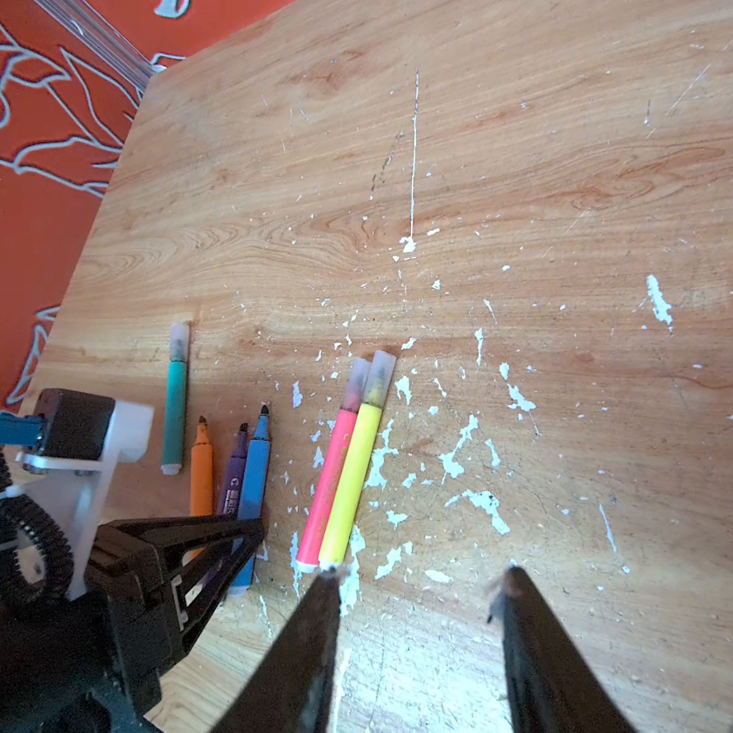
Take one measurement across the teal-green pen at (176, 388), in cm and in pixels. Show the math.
Real size ≈ 14.1 cm
Edge pixels: (171, 475), (181, 322)
Size in the image = sqrt((181 - 171)^2 + (475 - 322)^2) = 153 px
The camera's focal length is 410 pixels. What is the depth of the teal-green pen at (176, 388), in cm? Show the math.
Distance from the camera = focal length * real size / size in the image = 410 * 14.1 / 153 = 37.8 cm
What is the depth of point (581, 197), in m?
0.262
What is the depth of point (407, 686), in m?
0.222
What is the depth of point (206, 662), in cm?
28.6
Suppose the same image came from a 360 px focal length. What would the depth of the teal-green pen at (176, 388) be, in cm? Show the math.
Distance from the camera = focal length * real size / size in the image = 360 * 14.1 / 153 = 33.2 cm
